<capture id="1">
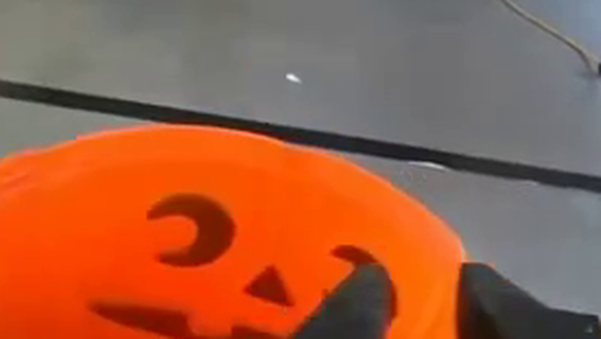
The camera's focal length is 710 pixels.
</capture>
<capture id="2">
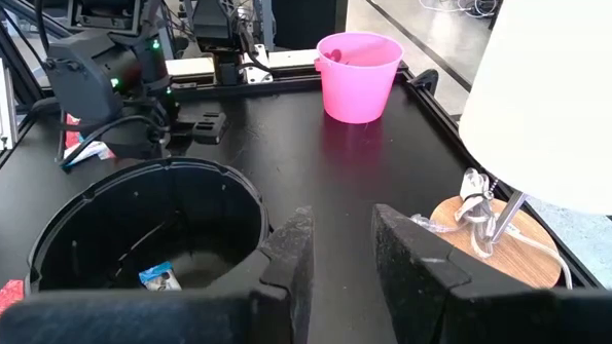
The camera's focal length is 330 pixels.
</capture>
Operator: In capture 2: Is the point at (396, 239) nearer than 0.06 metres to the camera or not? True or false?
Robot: false
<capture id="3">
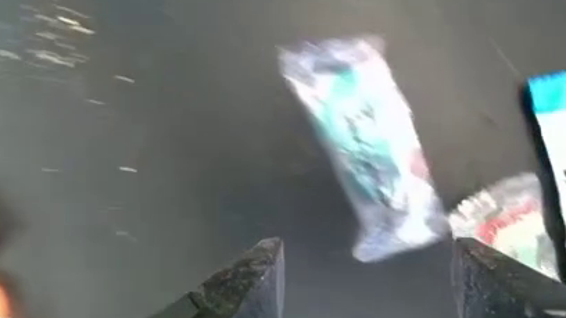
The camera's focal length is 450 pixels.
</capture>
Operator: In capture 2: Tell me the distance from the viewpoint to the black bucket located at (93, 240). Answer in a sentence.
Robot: From the lens, the black bucket located at (93, 240) is about 0.30 metres away.
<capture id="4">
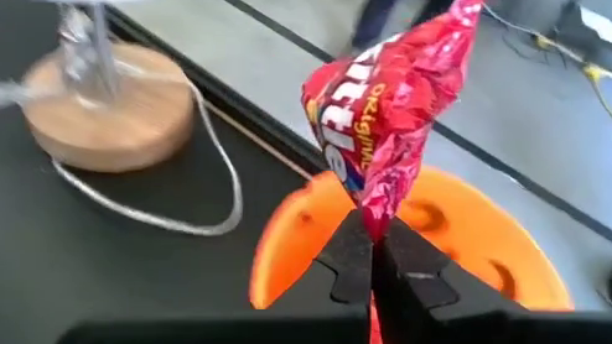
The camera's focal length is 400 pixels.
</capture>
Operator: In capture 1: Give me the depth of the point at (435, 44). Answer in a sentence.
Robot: The point at (435, 44) appears at a camera distance of 2.36 metres.
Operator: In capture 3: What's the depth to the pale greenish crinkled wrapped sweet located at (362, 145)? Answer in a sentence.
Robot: The camera sees the pale greenish crinkled wrapped sweet located at (362, 145) at a depth of 0.15 metres.
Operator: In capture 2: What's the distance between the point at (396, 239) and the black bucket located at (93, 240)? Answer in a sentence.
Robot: The straight-line distance between the point at (396, 239) and the black bucket located at (93, 240) is 0.31 metres.
